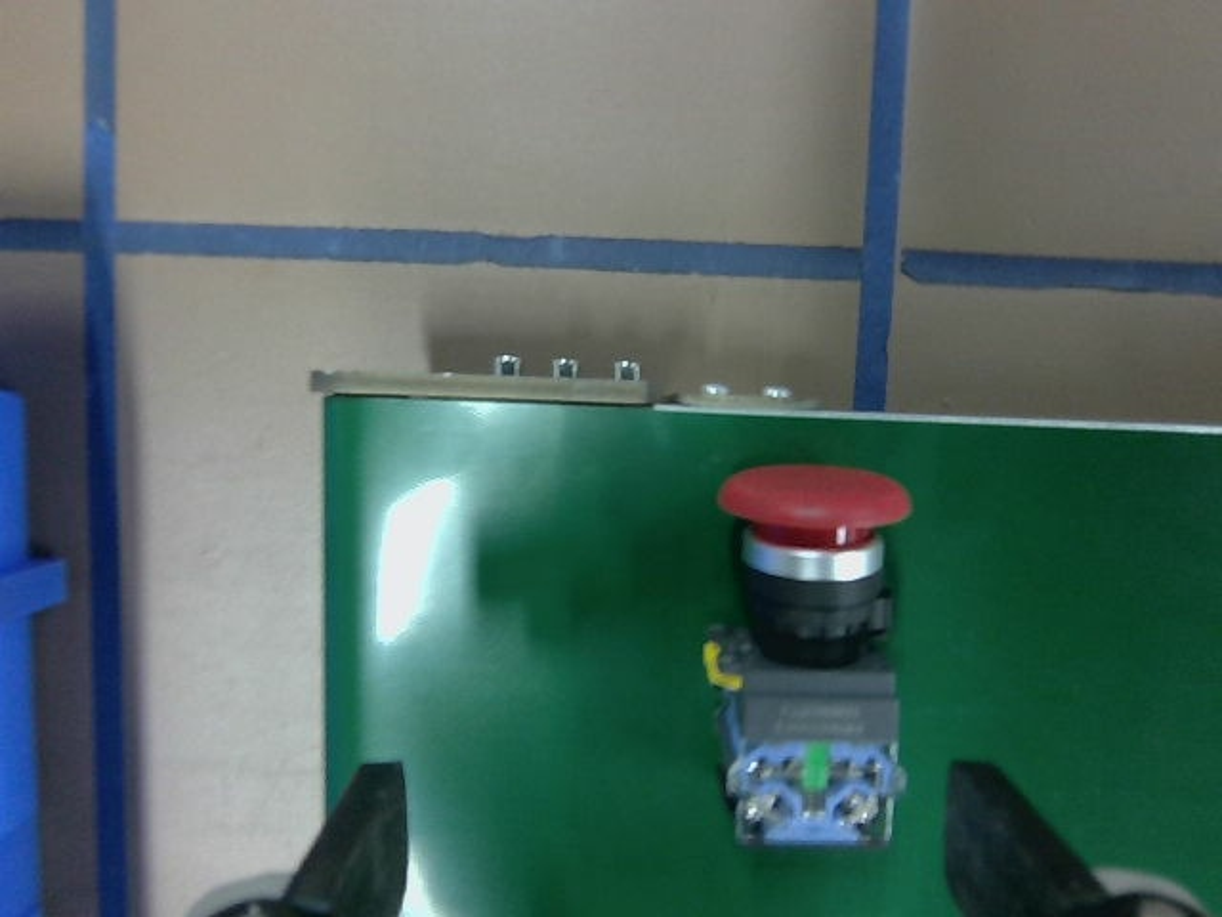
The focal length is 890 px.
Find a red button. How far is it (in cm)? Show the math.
Location: (795, 505)
Endpoints: (720, 506), (909, 506)
Apparent span = 909 - 720 = 189 px
Real span ≈ 4.4 cm
Depth = focal length * real span / apparent span = 890 * 4.4 / 189 = 20.7 cm
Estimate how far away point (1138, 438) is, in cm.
20.8
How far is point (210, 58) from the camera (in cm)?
27.0
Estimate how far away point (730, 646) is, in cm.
21.4
